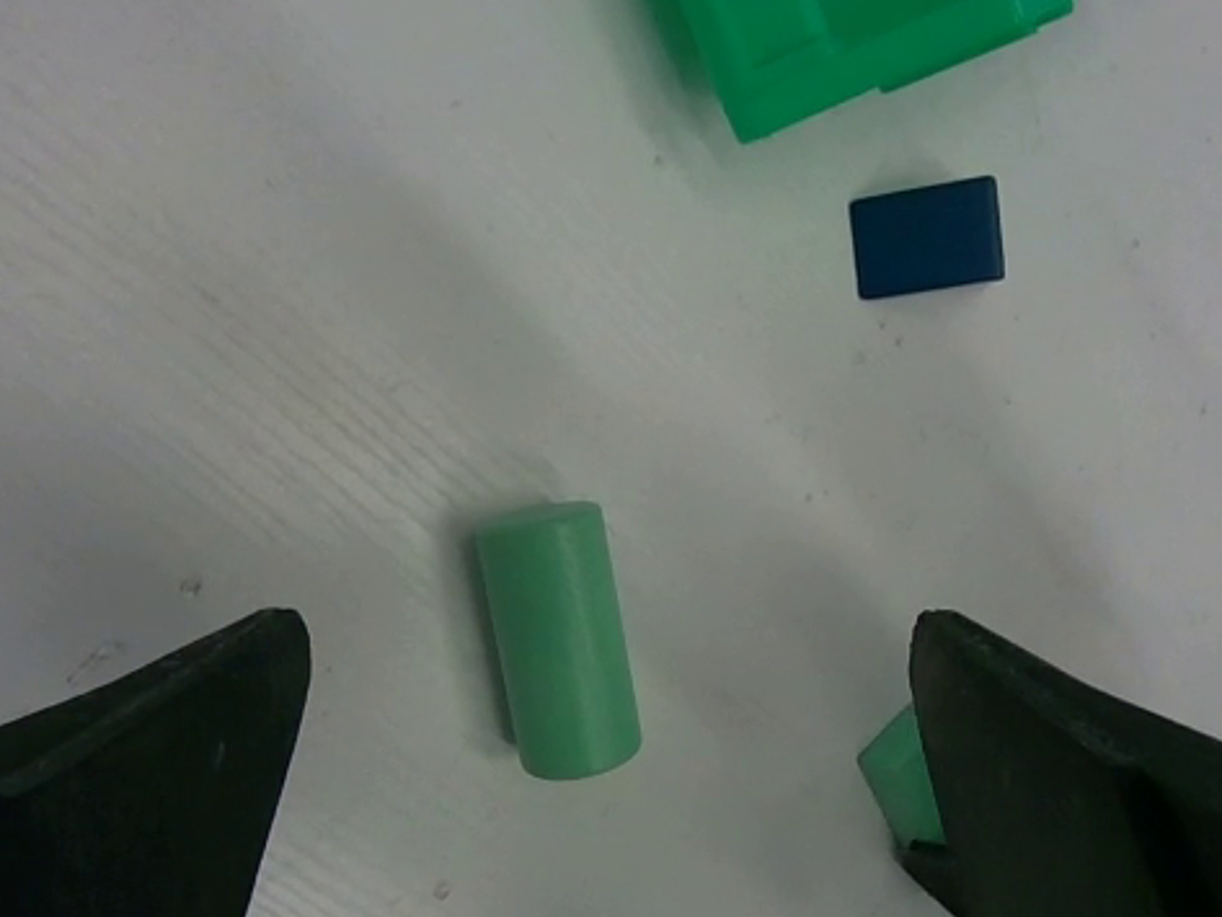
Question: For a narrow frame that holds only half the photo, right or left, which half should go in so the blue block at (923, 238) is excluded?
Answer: left

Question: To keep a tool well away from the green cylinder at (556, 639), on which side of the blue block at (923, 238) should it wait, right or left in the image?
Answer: right

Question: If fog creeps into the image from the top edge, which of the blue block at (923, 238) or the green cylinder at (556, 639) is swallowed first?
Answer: the blue block

